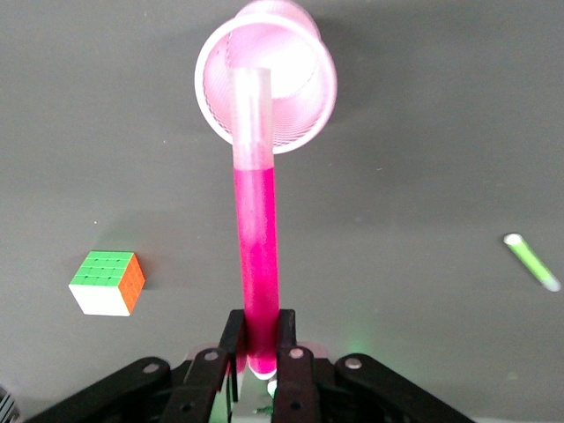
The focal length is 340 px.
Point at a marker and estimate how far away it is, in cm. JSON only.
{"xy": [258, 256], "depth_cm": 13.3}
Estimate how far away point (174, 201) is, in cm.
39.7
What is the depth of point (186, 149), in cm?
35.4
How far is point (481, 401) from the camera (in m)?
0.696
